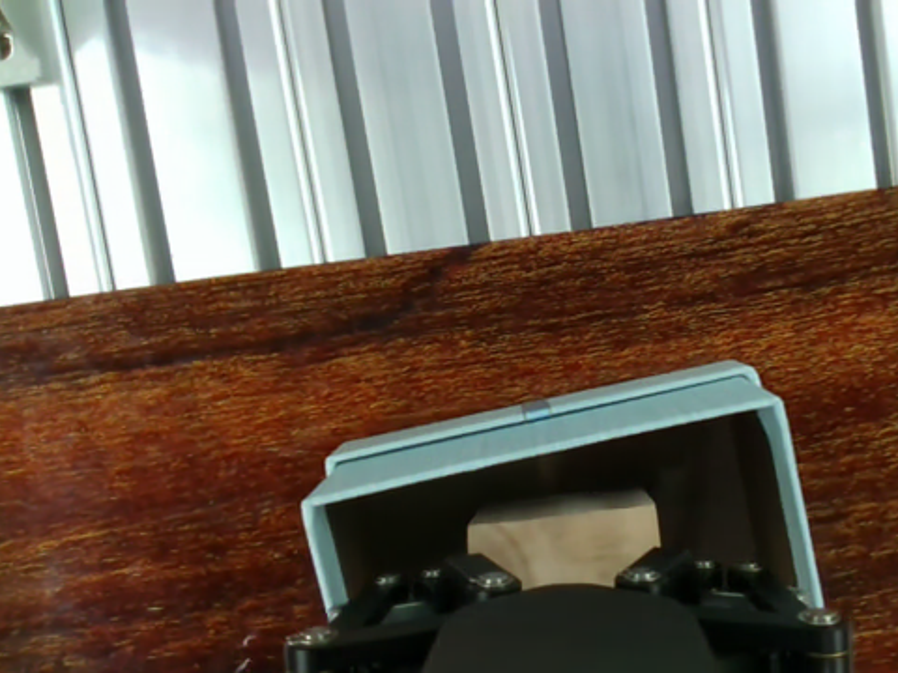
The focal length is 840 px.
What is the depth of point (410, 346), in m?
0.329
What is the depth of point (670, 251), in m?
0.330
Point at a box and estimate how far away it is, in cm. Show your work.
Position in the image: (672, 417)
Edge pixels: (313, 492), (799, 484)
Apparent size = √((799 − 313)² + (492 − 484)²) = 486 px
Physical size ≈ 14.9 cm
Distance = focal length × physical size ÷ apparent size = 840 × 14.9 ÷ 486 = 25.8 cm
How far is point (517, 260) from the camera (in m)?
0.328
